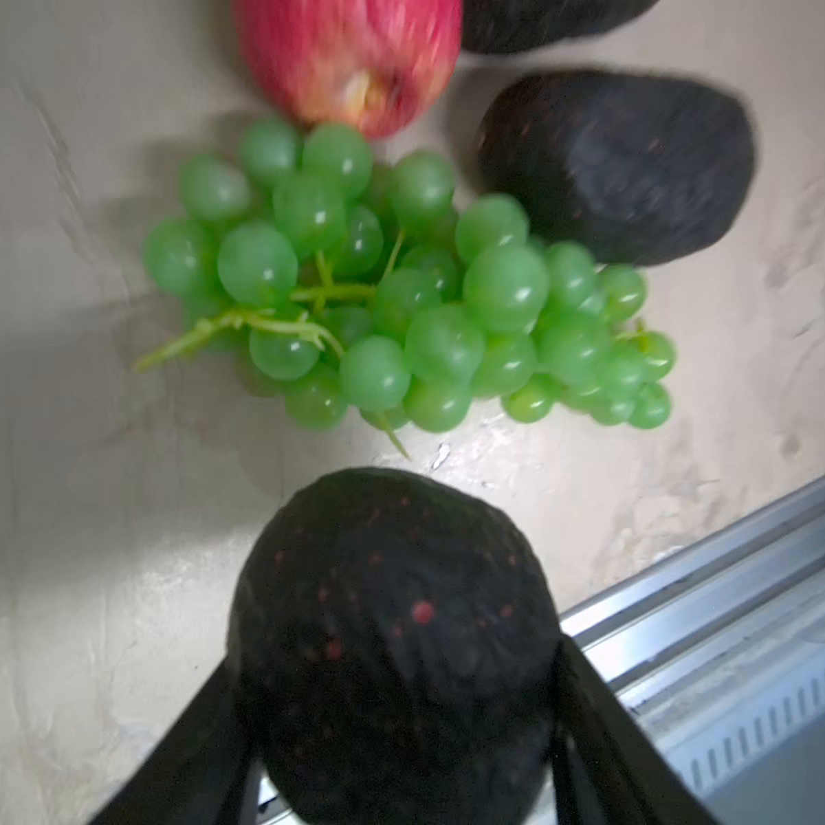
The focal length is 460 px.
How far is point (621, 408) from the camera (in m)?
0.17
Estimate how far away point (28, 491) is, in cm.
13.7
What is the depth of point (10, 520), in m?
0.14
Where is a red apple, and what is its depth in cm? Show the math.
Location: (348, 61)
Edges: (251, 69), (453, 69)
Apparent size = 453 - 251 = 202 px
Actual size ≈ 5.1 cm
Distance = focal length * actual size / apparent size = 460 * 5.1 / 202 = 11.6 cm
